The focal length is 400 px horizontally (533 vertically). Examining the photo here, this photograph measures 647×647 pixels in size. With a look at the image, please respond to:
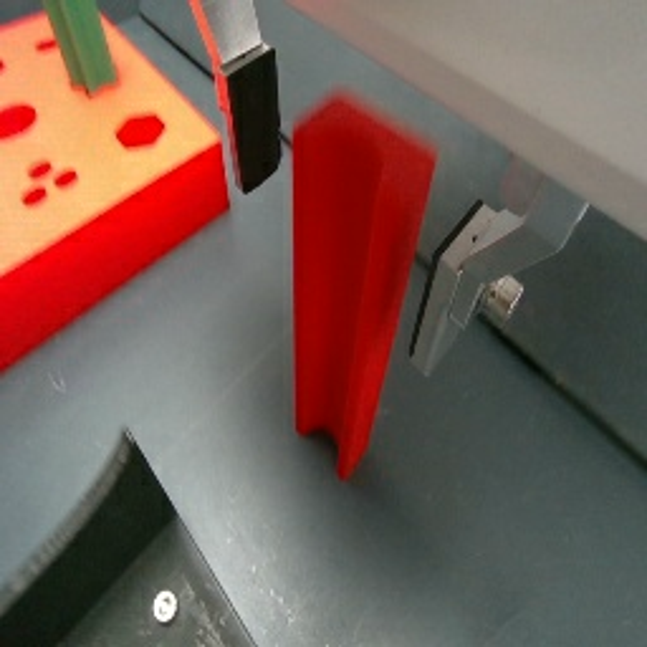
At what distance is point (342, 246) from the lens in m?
0.145

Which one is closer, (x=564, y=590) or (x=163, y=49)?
(x=564, y=590)

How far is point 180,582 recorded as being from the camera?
19.0 centimetres

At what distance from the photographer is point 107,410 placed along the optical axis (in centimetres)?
23.7

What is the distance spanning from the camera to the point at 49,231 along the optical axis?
234mm

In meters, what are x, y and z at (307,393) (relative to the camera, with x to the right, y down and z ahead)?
(-0.005, 0.027, 0.206)

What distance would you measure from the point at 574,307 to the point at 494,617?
145 mm

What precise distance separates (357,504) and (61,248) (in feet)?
0.683

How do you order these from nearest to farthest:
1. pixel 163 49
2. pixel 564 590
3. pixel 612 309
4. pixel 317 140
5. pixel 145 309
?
pixel 317 140
pixel 564 590
pixel 612 309
pixel 145 309
pixel 163 49

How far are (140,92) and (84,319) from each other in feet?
0.461

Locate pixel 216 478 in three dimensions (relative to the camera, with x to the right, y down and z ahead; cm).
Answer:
(-5.6, 6.5, 22.0)

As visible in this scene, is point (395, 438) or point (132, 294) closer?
point (395, 438)

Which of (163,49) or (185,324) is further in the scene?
(163,49)

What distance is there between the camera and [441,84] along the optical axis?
0.238ft

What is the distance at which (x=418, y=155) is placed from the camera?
0.365 feet

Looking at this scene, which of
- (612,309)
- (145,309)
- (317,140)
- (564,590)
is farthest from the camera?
(145,309)

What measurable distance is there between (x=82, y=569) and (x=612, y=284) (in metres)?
0.297

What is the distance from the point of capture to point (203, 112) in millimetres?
383

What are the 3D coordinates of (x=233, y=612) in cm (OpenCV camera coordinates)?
(-3.9, 10.3, 18.5)

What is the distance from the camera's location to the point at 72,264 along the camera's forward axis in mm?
245

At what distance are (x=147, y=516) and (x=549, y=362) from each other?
241 mm

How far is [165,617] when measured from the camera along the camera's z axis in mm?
178

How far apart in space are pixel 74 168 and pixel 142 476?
7.15 inches
